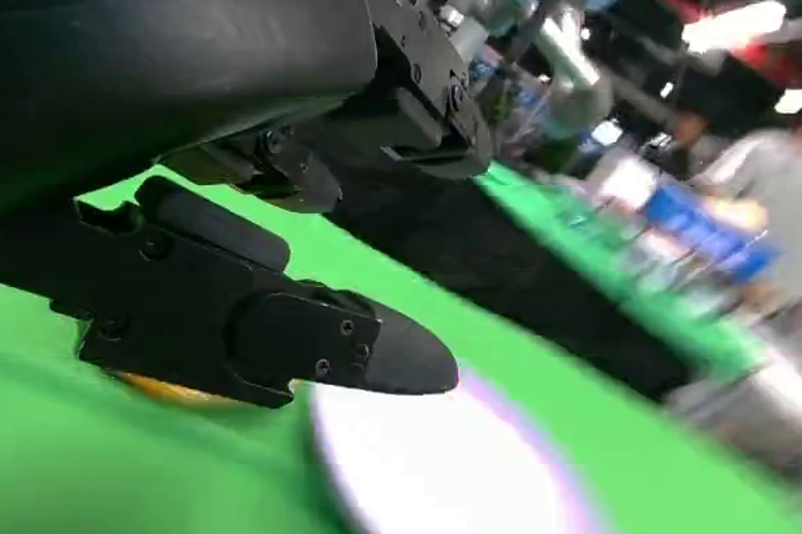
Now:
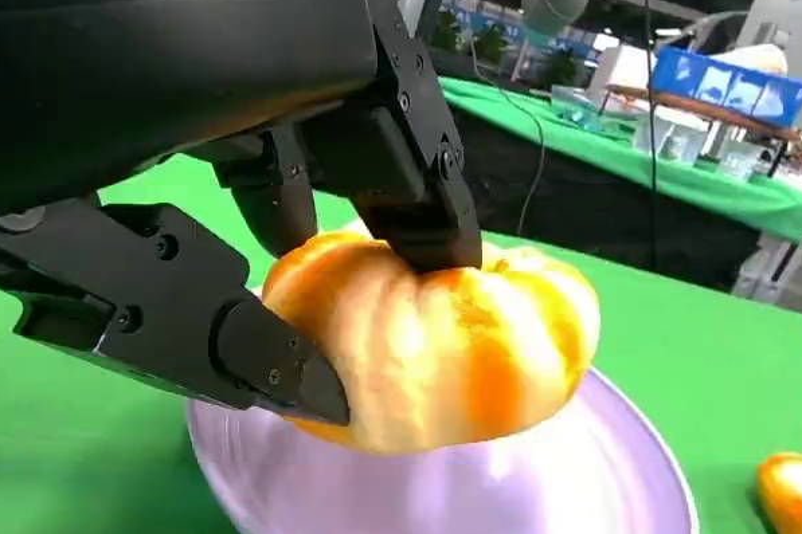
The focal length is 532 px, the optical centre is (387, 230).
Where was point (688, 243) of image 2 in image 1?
[637, 358]
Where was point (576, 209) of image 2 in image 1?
[552, 302]
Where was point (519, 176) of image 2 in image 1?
[512, 260]
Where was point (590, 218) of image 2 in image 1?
[562, 312]
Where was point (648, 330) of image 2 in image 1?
[596, 436]
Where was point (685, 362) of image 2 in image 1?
[619, 471]
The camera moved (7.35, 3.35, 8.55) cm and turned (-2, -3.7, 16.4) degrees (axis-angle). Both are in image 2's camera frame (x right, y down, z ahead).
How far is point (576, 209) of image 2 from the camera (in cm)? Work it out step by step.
In image 1: (552, 302)
Lens distortion: small
With the camera's turn undone = (552, 302) rotated by (2, 3.7, -16.4) degrees = (601, 229)
Shift in x = 601 - 576 = 25 px
Pixels from centre = 601 - 387 = 214 px
Depth = (focal length × move right - pixels from centre × move ahead) / shift = (532 × 7.35 - 214 × 8.55) / 25 = (3910.2 - 1829.7) / 25 = 2080.5 / 25 = 83.2 cm
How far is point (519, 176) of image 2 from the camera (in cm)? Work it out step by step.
In image 1: (512, 260)
Lens distortion: small
With the camera's turn undone = (512, 260) rotated by (2, 3.7, -16.4) degrees = (549, 200)
Shift in x = 549 - 519 = 30 px
Pixels from centre = 549 - 387 = 162 px
Depth = (focal length × move right - pixels from centre × move ahead) / shift = (532 × 7.35 - 162 × 8.55) / 30 = (3910.2 - 1385.1) / 30 = 2525.1 / 30 = 84.2 cm
